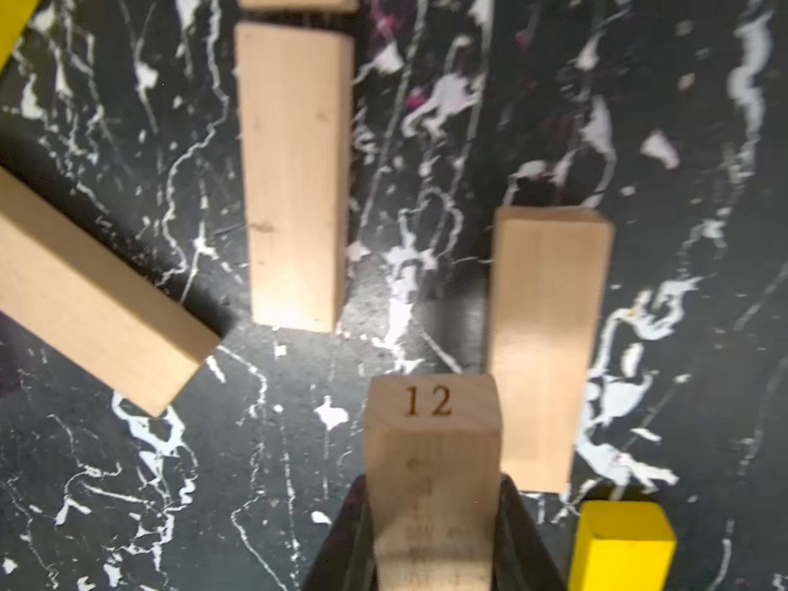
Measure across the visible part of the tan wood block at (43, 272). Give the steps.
True size: about 3.2 cm
Edges: (12, 318), (77, 226)
Apparent size = sqrt((77 - 12)^2 + (318 - 226)^2) = 113 px
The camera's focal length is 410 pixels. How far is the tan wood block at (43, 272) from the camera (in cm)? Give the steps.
Depth = focal length * true size / apparent size = 410 * 3.2 / 113 = 11.6 cm
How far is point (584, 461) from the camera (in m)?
0.154
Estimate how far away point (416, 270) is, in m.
0.131
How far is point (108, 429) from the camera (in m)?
0.159
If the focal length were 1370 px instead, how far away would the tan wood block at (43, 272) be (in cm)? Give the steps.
Depth = focal length * true size / apparent size = 1370 * 3.2 / 113 = 38.8 cm
